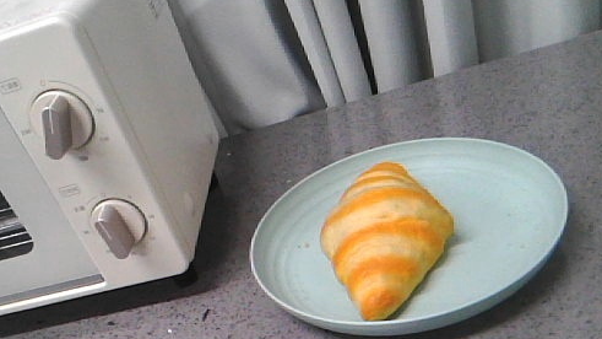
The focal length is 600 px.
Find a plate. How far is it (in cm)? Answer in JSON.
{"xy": [506, 200], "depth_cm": 39.7}
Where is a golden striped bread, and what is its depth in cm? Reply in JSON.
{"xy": [386, 229], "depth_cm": 35.5}
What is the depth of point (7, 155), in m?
0.383
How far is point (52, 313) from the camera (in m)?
0.478
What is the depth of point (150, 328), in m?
0.422
